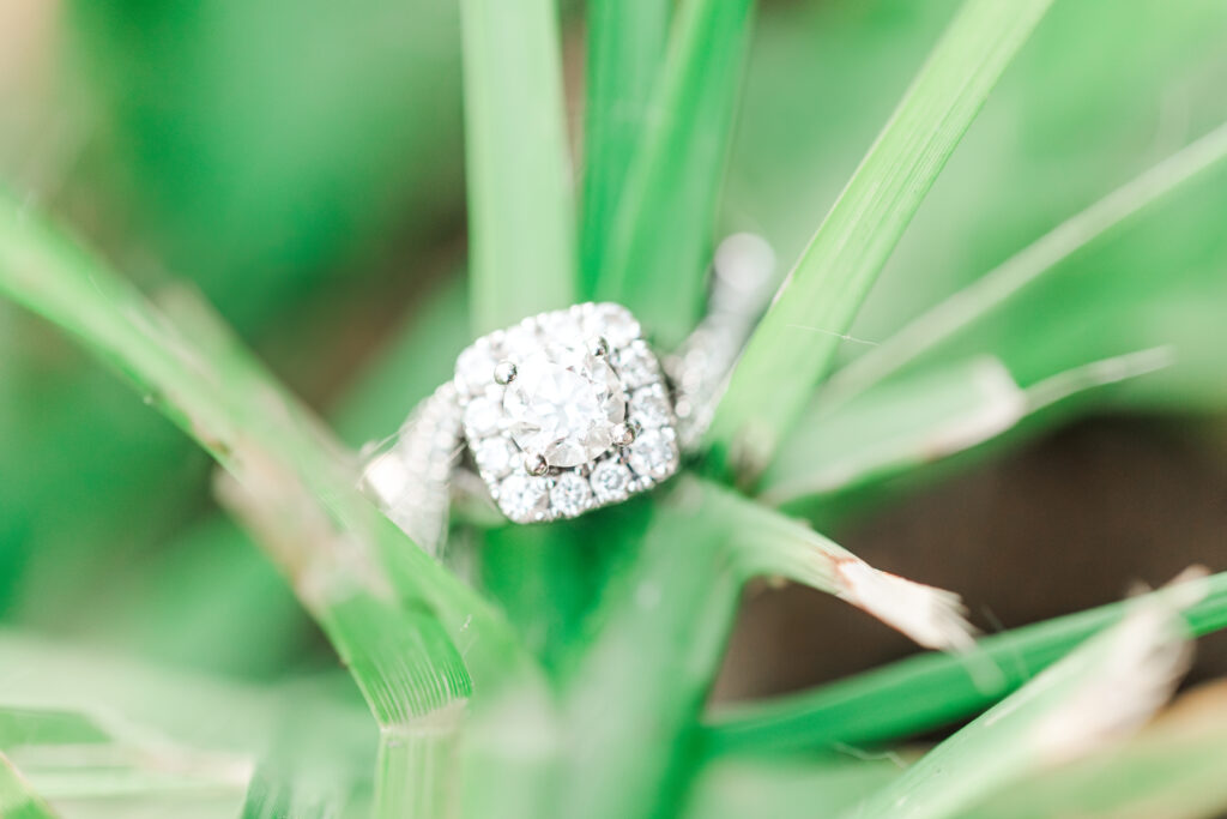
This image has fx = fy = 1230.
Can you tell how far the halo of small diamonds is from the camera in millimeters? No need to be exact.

55 millimeters.

